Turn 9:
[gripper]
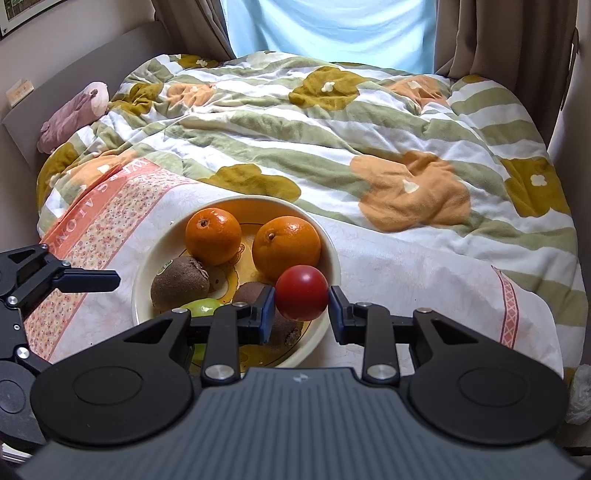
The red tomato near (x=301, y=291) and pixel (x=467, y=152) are 630mm apart.
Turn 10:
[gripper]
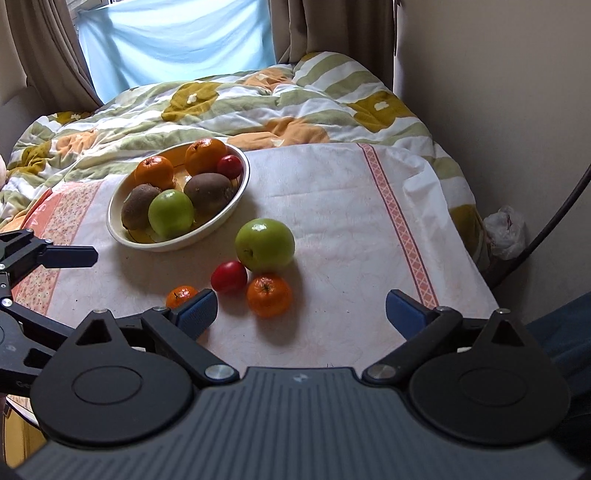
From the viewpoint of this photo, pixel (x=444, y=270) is 244mm away.
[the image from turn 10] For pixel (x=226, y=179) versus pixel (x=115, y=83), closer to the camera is pixel (x=226, y=179).
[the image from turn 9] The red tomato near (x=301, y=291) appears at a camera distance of 135mm.
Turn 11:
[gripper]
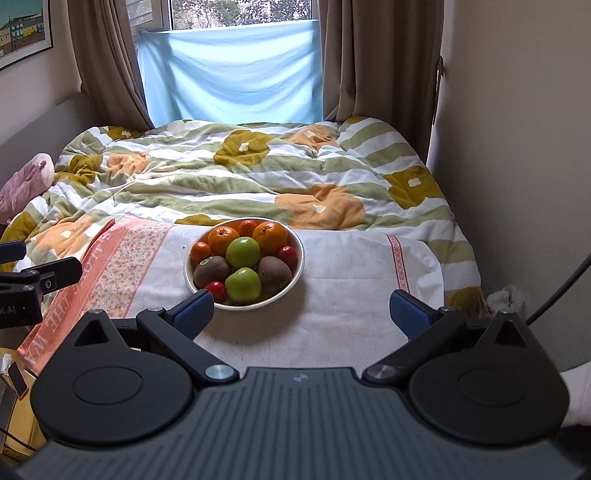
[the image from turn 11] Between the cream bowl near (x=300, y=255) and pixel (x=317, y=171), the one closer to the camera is the cream bowl near (x=300, y=255).
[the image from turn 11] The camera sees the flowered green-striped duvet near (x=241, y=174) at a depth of 1020mm.
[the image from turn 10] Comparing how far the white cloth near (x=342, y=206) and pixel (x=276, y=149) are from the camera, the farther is pixel (x=276, y=149).
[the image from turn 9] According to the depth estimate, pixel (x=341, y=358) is 210mm from the camera.
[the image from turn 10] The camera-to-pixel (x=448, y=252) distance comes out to 238mm.
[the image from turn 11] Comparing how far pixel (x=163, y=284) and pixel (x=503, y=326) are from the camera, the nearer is pixel (x=503, y=326).
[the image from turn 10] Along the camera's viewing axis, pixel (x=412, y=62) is 1021mm out.
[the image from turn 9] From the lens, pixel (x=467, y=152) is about 564mm away.
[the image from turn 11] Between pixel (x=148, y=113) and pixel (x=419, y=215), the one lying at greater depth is pixel (x=148, y=113).
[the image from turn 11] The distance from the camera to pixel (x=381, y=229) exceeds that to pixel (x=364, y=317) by 395mm.
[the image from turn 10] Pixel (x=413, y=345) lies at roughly 67mm from the camera.
